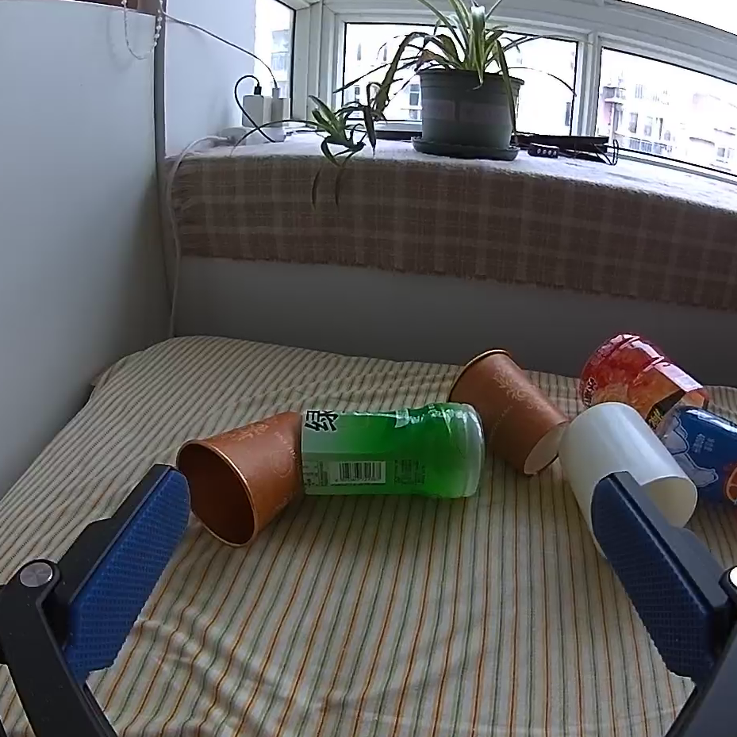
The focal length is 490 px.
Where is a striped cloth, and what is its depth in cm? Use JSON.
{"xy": [642, 232], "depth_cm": 50.6}
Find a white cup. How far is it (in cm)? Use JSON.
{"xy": [606, 439], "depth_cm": 29.1}
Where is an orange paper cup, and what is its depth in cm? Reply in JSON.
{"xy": [240, 475], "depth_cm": 25.6}
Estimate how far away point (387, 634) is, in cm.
22.7
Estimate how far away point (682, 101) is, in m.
1.062
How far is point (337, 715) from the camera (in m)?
0.183
